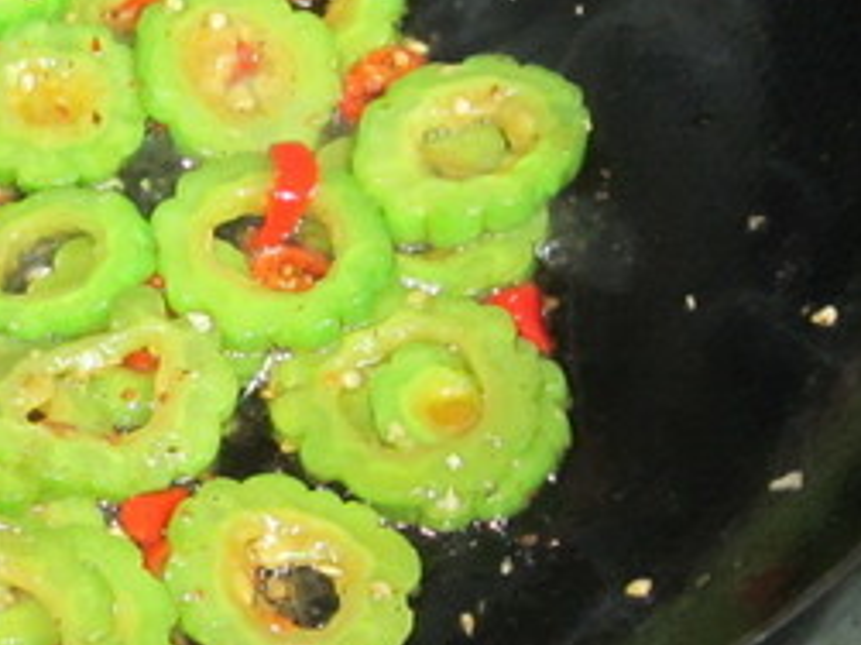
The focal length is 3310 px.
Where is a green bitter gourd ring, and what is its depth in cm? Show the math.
Pixel: (427, 413)
Edge pixels: (269, 399), (567, 423)
Size in pixels = sqrt((567 - 269)**2 + (423 - 399)**2) = 299 px
Real size ~ 4.9 cm
Depth = focal length * real size / size in pixels = 3310 * 4.9 / 299 = 54.2 cm
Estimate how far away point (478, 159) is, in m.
0.570
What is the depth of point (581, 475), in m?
0.539
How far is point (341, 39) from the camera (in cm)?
58.6
